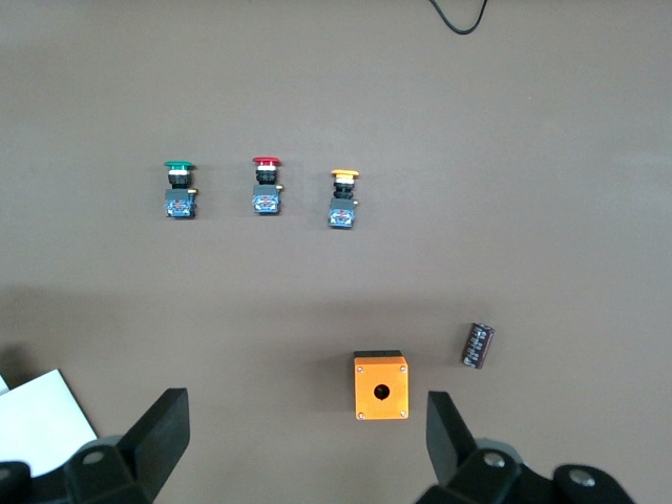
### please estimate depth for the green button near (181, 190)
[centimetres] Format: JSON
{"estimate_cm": 56.9}

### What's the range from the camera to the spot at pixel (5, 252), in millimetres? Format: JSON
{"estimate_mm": 604}

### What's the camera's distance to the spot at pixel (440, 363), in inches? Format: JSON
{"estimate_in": 24.3}

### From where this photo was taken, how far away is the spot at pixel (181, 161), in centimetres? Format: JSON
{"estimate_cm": 59.2}

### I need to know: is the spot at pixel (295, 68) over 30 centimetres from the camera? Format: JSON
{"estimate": true}

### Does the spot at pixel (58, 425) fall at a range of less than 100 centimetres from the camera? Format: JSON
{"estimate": true}

